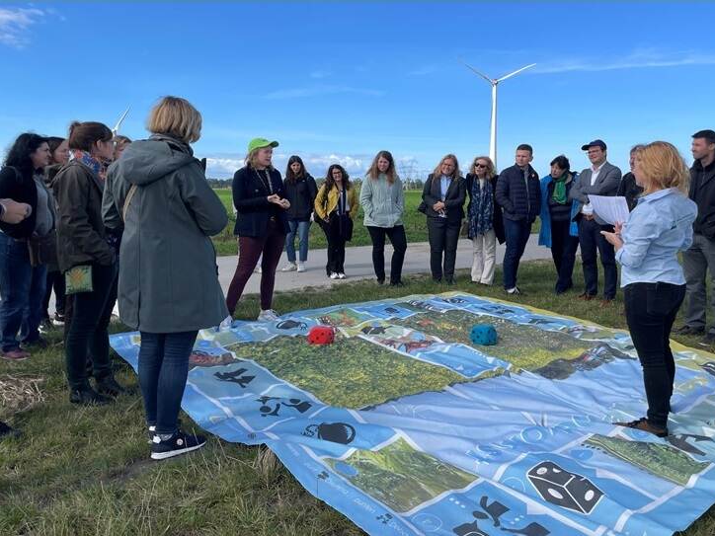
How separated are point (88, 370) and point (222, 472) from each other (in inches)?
76.0

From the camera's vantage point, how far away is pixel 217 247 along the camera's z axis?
1206cm

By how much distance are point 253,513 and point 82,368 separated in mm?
1907

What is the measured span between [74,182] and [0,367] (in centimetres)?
182

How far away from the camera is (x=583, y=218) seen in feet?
22.9

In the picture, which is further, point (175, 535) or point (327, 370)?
point (327, 370)

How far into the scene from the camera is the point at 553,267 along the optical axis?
9.84 metres

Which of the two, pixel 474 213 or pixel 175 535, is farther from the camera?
pixel 474 213

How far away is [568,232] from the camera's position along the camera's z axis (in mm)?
7462

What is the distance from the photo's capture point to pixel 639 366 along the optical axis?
14.4 ft

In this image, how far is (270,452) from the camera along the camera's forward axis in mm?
2846

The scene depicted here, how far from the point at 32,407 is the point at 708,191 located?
5.61m

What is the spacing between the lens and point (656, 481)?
8.82 ft

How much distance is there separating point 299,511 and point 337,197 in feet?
21.4

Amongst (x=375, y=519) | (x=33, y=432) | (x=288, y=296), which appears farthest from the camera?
(x=288, y=296)

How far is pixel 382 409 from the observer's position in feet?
11.7

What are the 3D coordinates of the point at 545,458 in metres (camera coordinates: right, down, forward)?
(0.92, 0.93, 2.84)

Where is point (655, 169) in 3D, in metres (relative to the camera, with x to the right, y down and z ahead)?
(1.56, -0.52, 3.03)

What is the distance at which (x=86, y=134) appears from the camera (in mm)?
3676

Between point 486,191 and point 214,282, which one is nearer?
point 214,282

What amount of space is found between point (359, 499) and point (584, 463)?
1155mm

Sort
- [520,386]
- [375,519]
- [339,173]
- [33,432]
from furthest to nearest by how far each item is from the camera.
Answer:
[339,173]
[520,386]
[33,432]
[375,519]

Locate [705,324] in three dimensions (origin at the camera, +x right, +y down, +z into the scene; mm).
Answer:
(3411, 552, 5650)
